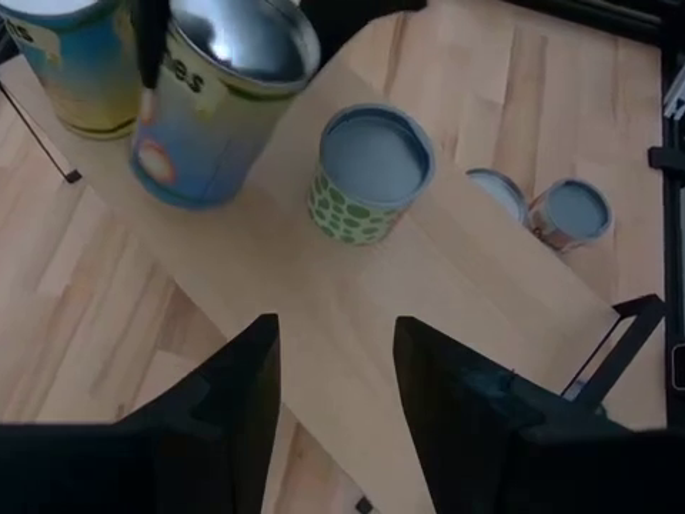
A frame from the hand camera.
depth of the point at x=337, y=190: 9.7 inches
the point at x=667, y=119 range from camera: 23.4 inches
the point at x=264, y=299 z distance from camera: 10.7 inches
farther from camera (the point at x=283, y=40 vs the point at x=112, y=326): the point at x=112, y=326
